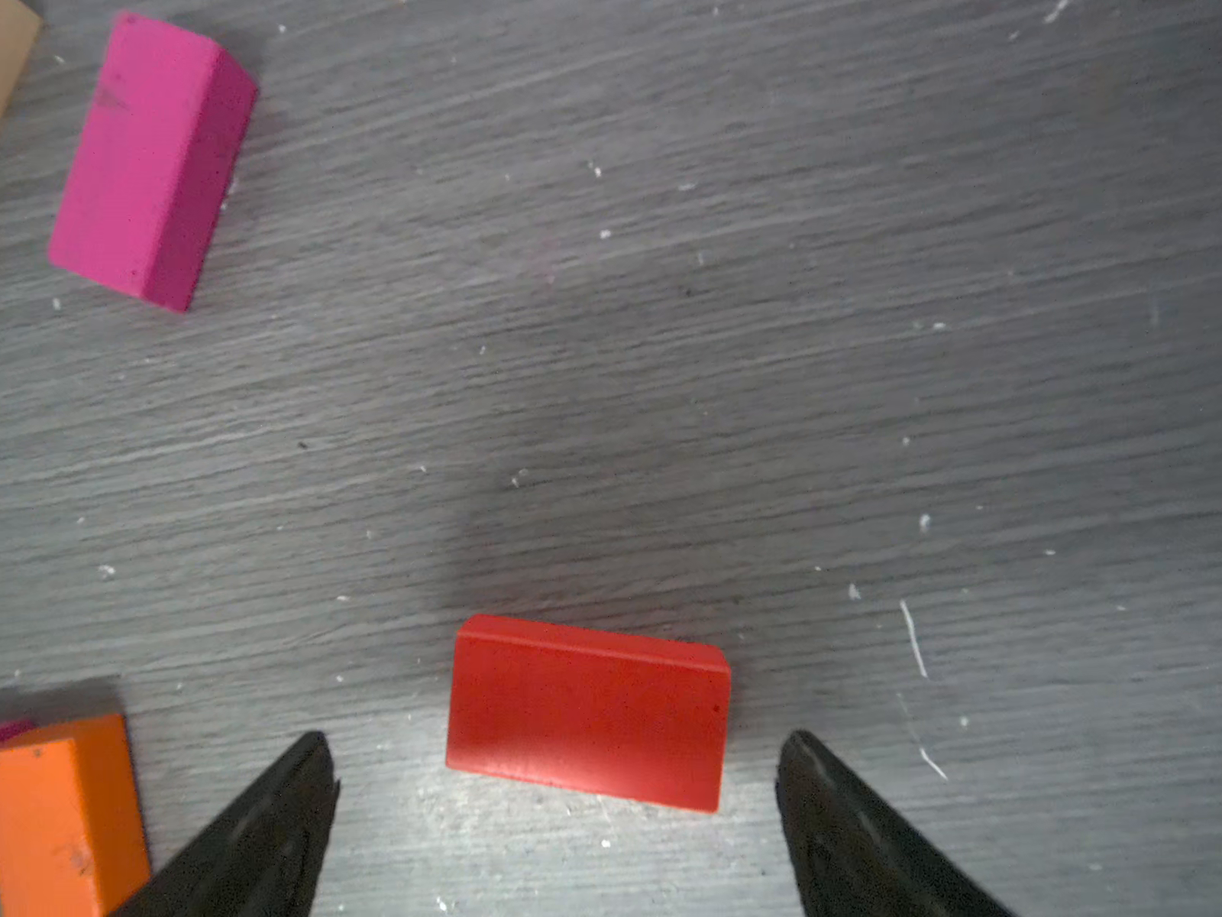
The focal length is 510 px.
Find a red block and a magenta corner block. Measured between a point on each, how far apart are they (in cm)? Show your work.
Red block: pixel (594, 711), depth ≈ 11.0 cm
Magenta corner block: pixel (176, 93), depth ≈ 12.0 cm
Difference in the image plane ≈ 16.3 cm
Depth difference = 12.0 − 11.0 = 1.0 cm
Total distance = √(difference in the image plane² + depth difference²) = √(16.3² + 1.0²) = 16.3 cm
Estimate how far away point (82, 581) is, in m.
0.141
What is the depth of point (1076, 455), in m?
0.112
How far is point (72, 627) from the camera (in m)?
0.141
